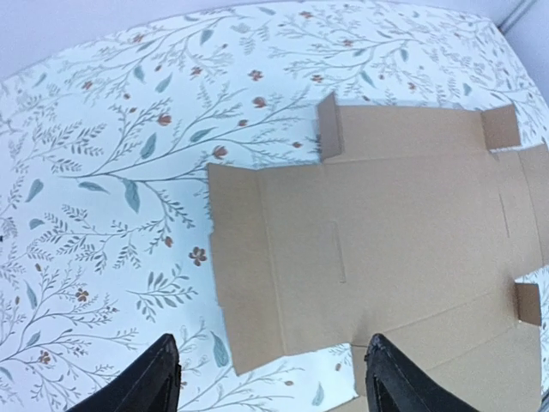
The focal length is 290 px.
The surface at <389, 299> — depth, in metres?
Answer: 0.269 m.
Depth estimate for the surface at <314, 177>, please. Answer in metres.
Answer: 0.295 m.
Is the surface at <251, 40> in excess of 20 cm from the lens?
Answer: Yes.
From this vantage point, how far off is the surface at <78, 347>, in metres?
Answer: 0.222 m.
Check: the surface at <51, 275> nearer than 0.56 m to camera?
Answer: Yes.
